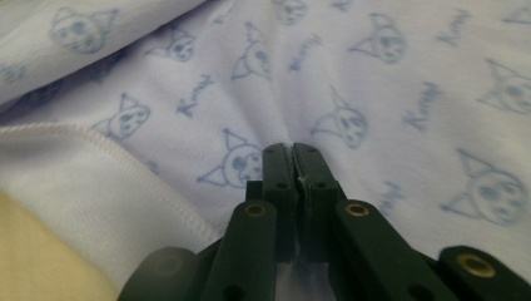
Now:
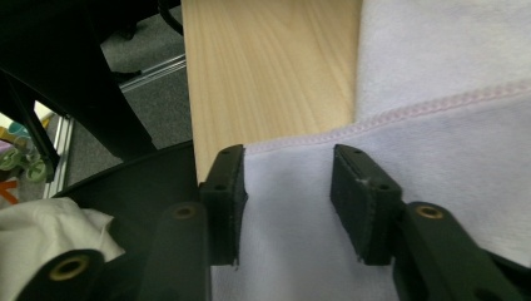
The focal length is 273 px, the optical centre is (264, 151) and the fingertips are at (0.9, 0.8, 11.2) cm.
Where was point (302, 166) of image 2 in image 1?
[27, 71]
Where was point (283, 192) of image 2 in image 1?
[8, 89]
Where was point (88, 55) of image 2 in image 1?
out of view
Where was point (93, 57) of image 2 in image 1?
out of view
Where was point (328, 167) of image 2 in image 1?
[48, 69]
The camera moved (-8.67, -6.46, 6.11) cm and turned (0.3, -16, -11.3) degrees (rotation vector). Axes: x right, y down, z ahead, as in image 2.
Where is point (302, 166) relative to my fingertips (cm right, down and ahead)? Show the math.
Match in image 1: (27, 71)
Lens distortion: small
With the camera's turn undone = (27, 71) rotated by (-0.3, 16, 11.3) degrees = (152, 54)
Parallax in x = 152 - 302 = -150 px
Pixels from centre = 152 - 264 = -112 px
Depth = (focal length * move right - pixels from centre * move ahead) / parallax = (273 * (-8.67) - (-112) * 6.11) / (-150) = (-2366.91 - (-684.32)) / (-150) = -1682.59 / (-150) = 11.2 cm
Right of the camera = (x - centre x) * depth / focal length = (302 - 264) * 11.2 / 273 = 1.6 cm
Down from the camera = (y - centre y) * depth / focal length = (166 - 151) * 11.2 / 273 = 0.6 cm
Offset = (right, down, depth) - fingertips = (1.6, 0.6, 11.2) - (0.9, 0.8, 11.2) = (0.7, -0.2, 0.0) cm
Would the fingertips close on that exact spot? yes
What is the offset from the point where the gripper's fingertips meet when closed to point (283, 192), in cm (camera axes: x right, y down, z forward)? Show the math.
Match in image 1: (8, 89)
Lens distortion: small
With the camera's turn undone = (8, 89) rotated by (-0.3, 16, 11.3) degrees = (137, 68)
Parallax in x = 137 - 283 = -146 px
Pixels from centre = 137 - 264 = -127 px
Depth = (focal length * move right - pixels from centre * move ahead) / parallax = (273 * (-8.67) - (-127) * 6.11) / (-146) = (-2366.91 - (-775.97)) / (-146) = -1590.94 / (-146) = 10.9 cm
Right of the camera = (x - centre x) * depth / focal length = (283 - 264) * 10.9 / 273 = 0.8 cm
Down from the camera = (y - centre y) * depth / focal length = (192 - 151) * 10.9 / 273 = 1.6 cm
Offset = (right, down, depth) - fingertips = (0.8, 1.6, 10.9) - (0.9, 0.8, 11.2) = (-0.1, 0.8, -0.3) cm
Would the fingertips close on that exact spot? yes
